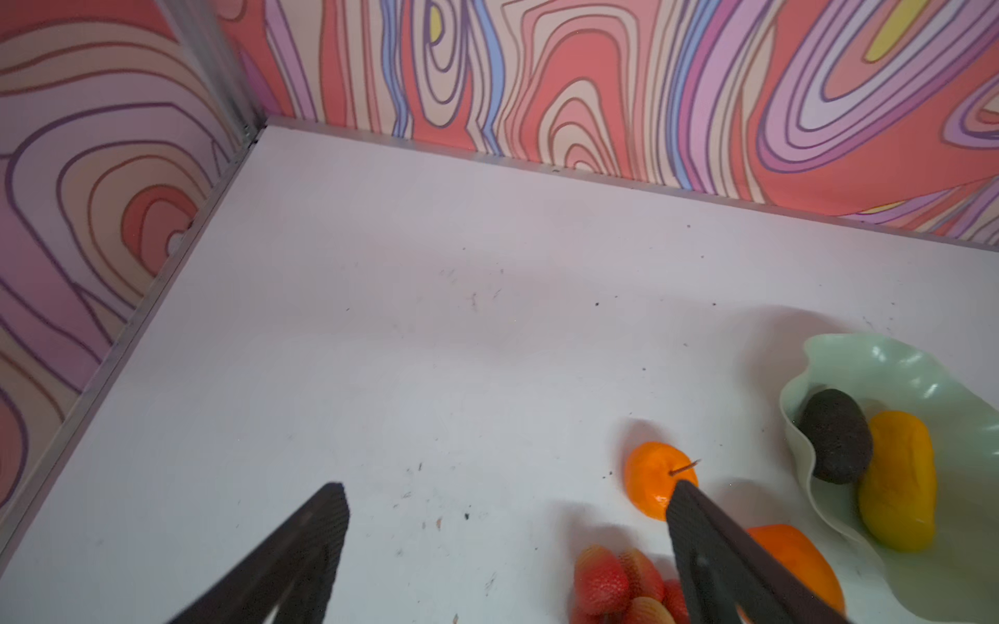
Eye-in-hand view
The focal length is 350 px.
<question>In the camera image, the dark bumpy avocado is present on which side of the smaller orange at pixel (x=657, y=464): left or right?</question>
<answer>right</answer>
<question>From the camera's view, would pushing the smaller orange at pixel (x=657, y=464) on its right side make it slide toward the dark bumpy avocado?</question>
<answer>no</answer>
